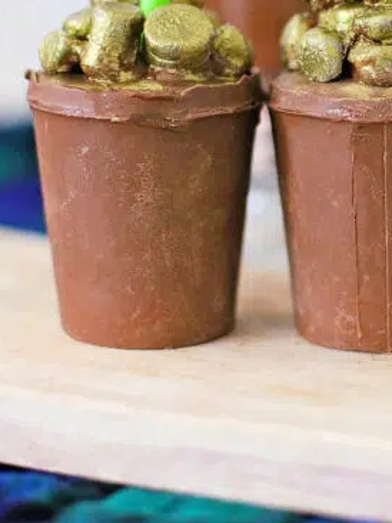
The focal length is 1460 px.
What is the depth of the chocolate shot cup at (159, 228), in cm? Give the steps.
Opposite edges: (144, 84), (144, 349)
Actual size: about 5.6 cm
Apparent size = 349 - 84 = 265 px
Distance = focal length * actual size / apparent size = 1460 * 5.6 / 265 = 30.9 cm
